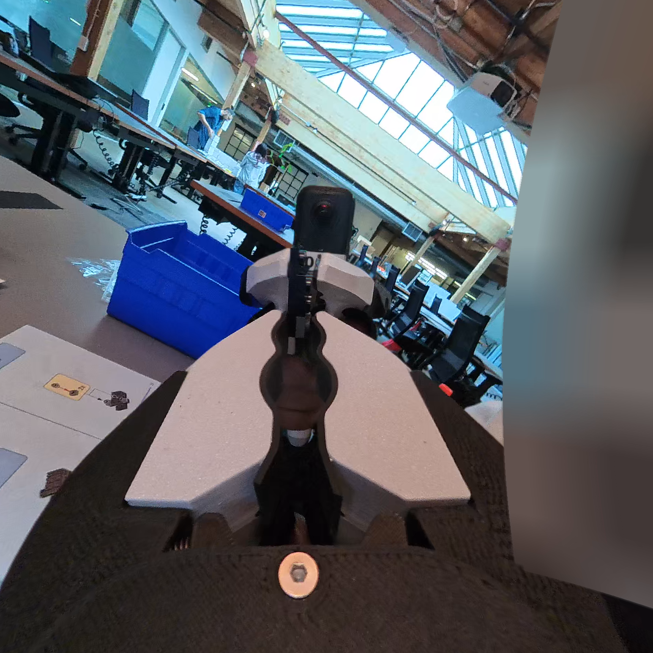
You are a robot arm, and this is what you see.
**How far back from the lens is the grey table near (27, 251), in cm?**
38.9 centimeters

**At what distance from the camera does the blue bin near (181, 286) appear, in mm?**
362 millimeters

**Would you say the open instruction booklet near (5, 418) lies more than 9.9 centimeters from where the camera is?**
Yes

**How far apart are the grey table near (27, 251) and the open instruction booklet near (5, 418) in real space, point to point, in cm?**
28.2 centimeters

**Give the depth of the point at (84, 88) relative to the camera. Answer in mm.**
2136 millimeters

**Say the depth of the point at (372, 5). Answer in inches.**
138.7 inches

